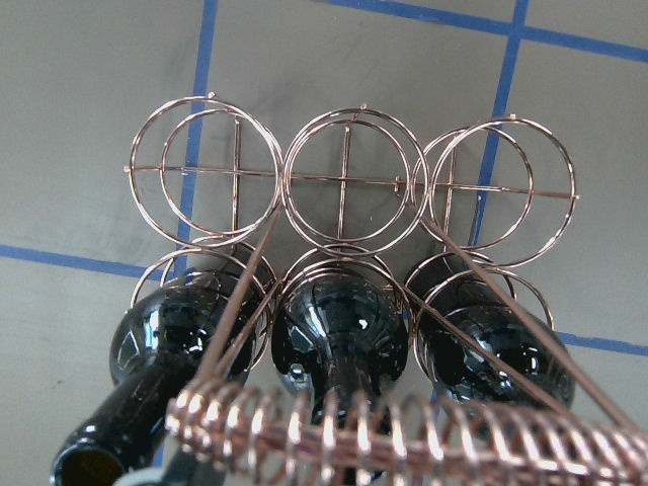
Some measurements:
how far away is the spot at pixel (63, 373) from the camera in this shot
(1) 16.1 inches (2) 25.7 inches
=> (1)
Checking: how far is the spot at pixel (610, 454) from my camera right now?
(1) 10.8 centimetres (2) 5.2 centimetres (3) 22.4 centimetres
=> (1)
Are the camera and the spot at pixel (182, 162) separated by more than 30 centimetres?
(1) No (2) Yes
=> (2)
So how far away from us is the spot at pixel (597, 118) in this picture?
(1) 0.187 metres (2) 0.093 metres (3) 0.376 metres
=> (3)
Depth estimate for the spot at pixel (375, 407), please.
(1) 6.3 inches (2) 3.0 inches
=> (1)
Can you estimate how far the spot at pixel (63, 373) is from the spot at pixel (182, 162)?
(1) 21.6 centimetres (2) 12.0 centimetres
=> (1)
